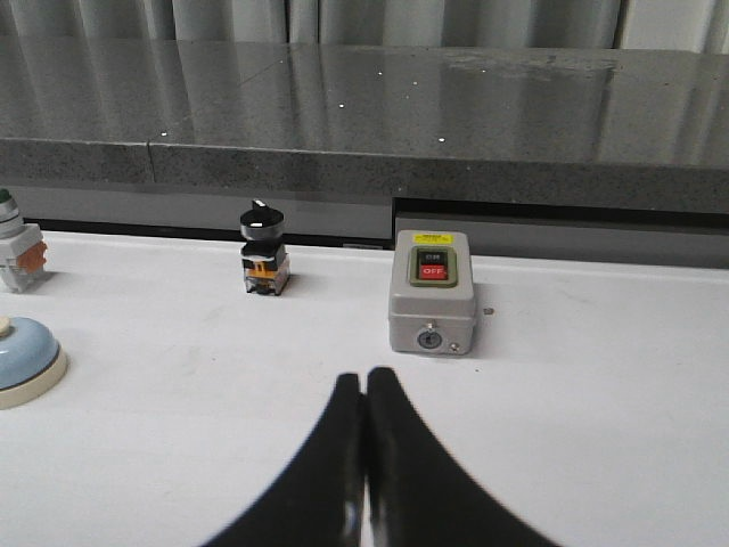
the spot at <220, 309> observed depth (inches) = 17
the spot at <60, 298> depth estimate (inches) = 18
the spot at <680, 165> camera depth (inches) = 17
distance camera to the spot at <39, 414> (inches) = 13
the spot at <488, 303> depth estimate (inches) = 17
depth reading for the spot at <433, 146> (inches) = 19
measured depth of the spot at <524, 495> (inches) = 11
